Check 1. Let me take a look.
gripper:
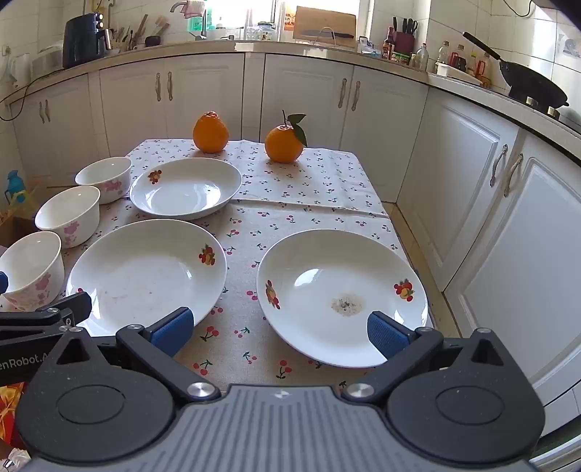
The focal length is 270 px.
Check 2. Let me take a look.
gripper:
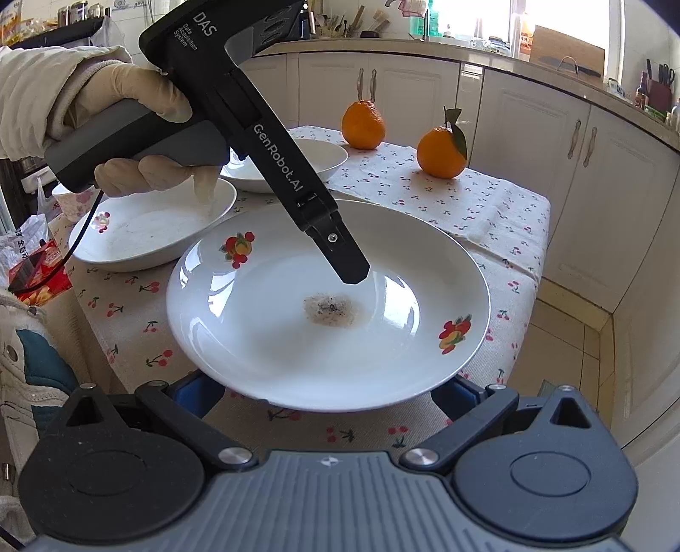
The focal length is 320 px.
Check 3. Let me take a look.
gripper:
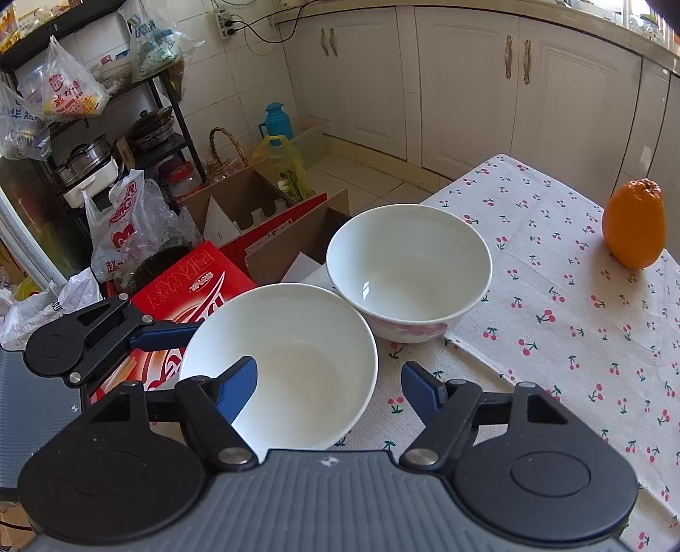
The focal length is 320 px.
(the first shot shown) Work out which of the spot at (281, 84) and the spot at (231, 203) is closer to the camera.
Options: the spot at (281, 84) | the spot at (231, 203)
the spot at (231, 203)

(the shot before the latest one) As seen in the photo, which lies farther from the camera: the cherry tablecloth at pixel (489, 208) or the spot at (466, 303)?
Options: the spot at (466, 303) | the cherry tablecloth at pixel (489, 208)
the cherry tablecloth at pixel (489, 208)

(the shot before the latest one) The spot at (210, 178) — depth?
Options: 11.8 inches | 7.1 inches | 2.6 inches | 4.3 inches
7.1 inches

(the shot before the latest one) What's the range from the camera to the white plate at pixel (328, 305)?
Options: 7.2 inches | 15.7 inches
7.2 inches

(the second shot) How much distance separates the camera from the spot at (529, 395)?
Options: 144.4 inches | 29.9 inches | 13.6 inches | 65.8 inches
29.9 inches

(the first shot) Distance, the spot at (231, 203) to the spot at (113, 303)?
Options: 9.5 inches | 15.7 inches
9.5 inches

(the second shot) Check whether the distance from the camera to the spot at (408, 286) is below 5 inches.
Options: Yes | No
No

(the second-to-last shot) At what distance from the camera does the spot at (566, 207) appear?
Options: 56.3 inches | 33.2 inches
33.2 inches

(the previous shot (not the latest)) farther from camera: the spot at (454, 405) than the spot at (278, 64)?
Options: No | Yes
No

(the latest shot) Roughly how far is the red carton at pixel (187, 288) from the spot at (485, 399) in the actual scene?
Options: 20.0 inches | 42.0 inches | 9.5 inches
20.0 inches

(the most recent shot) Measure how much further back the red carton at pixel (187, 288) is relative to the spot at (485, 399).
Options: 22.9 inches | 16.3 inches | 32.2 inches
16.3 inches

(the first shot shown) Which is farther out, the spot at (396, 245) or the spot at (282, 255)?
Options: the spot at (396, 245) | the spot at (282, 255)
the spot at (396, 245)

